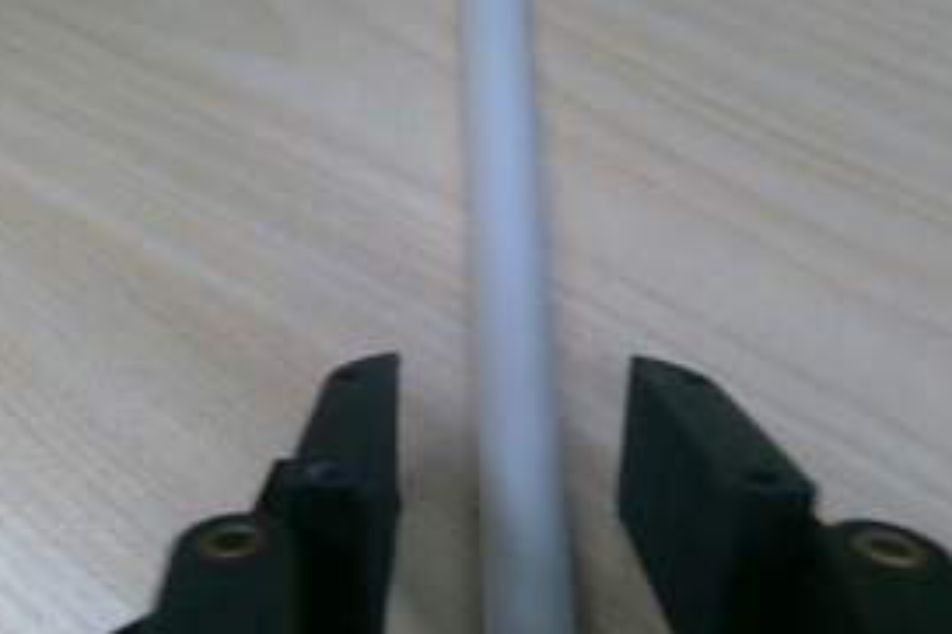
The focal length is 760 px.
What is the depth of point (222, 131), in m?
0.137
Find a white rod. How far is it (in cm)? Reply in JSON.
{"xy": [526, 576], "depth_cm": 8.7}
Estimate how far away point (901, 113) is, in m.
0.139
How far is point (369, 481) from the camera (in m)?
0.069
